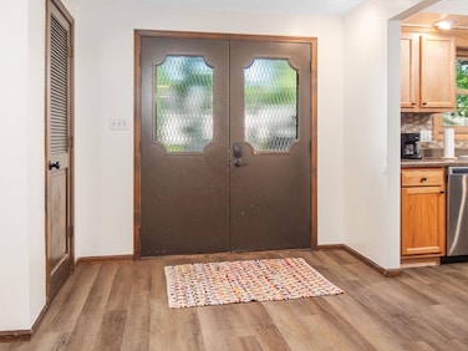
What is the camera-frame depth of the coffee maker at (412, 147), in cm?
376.2
